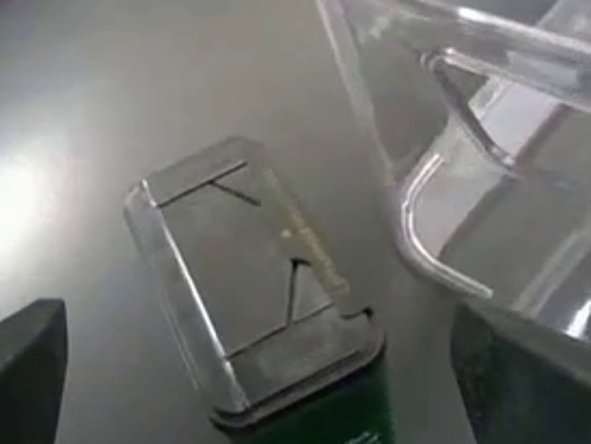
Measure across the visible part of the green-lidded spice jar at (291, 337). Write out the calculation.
Actual size ≈ 2.9 cm
Endpoints: (196, 385), (356, 305)
Apparent size = sqrt((356 - 196)^2 + (385 - 305)^2) = 179 px
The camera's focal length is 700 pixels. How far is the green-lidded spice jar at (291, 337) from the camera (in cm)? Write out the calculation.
Distance = focal length * actual size / apparent size = 700 * 2.9 / 179 = 11.3 cm
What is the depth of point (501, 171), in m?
0.219
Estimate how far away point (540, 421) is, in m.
0.083
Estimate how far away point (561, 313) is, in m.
0.186
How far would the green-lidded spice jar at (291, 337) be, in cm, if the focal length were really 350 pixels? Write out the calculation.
Distance = focal length * actual size / apparent size = 350 * 2.9 / 179 = 5.7 cm
